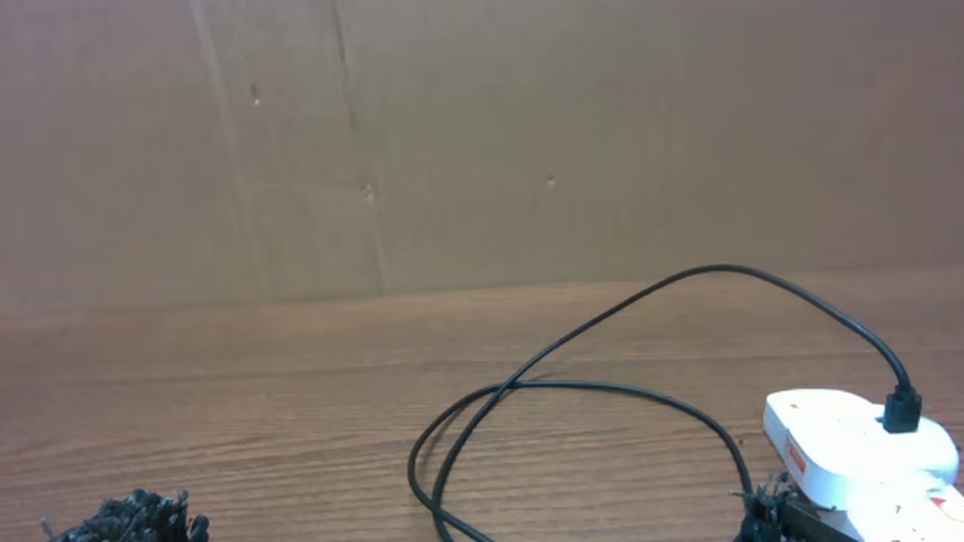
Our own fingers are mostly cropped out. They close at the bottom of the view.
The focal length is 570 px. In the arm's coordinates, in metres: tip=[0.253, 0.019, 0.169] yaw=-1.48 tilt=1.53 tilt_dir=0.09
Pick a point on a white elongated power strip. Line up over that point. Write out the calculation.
White elongated power strip: pixel (876, 476)
Spot straight below the gripper: below the picture
Offset right in the picture ≈ 0.182 m
Offset up in the picture ≈ 0.136 m
Picture right, in the arm's axes = (cos(yaw), sin(yaw)) = (cos(-1.48), sin(-1.48)) = (0.091, -0.996)
Picture up, in the arm's axes = (-sin(yaw), cos(yaw)) = (0.996, 0.091)
Move = offset right × picture right + offset up × picture up = 0.182 × (0.091, -0.996) + 0.136 × (0.996, 0.091) = (0.152, -0.169) m
Goal = tip + move = (0.253, 0.019) + (0.152, -0.169) = (0.405, -0.150) m
Length of the move = √(0.152² + (-0.169)²) = 0.227 m
Lined up already (within 0.02 m)? 0.227 ≥ 0.02, so no
